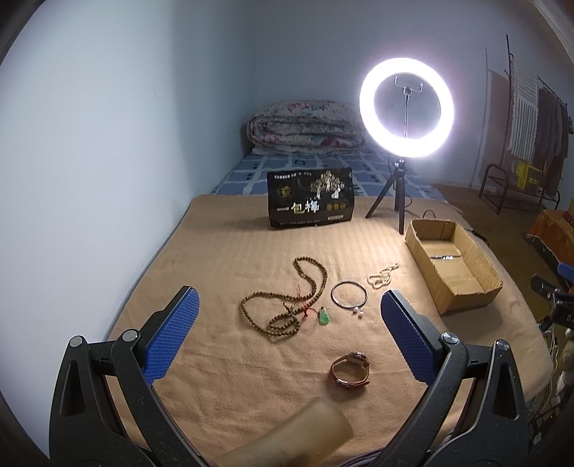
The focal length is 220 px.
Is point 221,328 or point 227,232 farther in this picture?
point 227,232

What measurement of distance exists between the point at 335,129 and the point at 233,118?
0.584 metres

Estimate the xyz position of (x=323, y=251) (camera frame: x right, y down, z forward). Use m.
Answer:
(0.086, 0.059, 0.517)

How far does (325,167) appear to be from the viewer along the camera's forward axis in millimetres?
1082

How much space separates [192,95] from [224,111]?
33.0 cm

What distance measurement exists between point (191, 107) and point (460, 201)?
2057mm

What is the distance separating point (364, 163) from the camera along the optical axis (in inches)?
45.27

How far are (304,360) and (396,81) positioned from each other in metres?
0.618

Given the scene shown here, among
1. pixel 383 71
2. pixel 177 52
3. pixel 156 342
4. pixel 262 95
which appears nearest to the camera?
pixel 156 342

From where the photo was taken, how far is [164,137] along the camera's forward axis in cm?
52.0

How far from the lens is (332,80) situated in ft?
4.574

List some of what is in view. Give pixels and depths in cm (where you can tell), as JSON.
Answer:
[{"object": "long brown bead necklace", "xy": [314, 288]}, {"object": "green pendant", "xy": [324, 316], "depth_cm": 36.2}, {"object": "tan blanket", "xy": [221, 272], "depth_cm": 46.0}, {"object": "silver bangle", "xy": [348, 293]}, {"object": "pale cylinder", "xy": [304, 431]}, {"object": "folded quilt", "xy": [304, 129], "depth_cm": 119.9}]

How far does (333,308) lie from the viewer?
0.380 metres

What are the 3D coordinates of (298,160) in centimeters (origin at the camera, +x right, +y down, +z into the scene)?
(6.1, -35.8, 116.9)

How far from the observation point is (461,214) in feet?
2.200

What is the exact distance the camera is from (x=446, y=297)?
0.314 meters

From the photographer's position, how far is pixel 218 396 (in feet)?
0.789

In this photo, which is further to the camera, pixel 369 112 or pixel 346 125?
pixel 346 125
